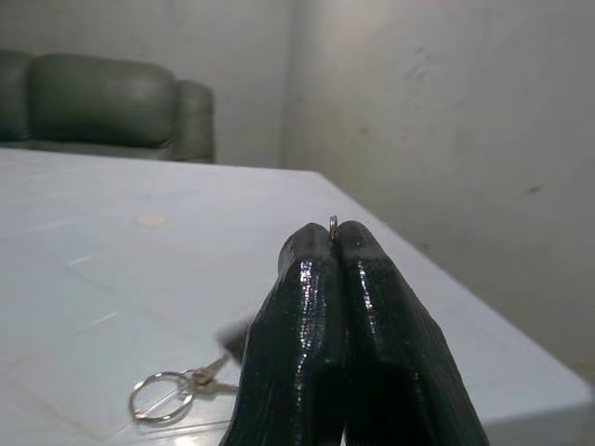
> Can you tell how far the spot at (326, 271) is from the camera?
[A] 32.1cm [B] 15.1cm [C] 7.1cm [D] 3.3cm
[C]
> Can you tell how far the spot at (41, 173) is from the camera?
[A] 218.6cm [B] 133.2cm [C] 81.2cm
[C]
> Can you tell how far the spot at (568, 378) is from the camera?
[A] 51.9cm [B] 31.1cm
[B]
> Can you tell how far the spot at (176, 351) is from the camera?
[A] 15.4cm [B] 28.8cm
[B]
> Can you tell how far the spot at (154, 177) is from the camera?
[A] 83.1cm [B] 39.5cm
[A]
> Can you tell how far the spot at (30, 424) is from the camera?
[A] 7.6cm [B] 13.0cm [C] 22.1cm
[C]
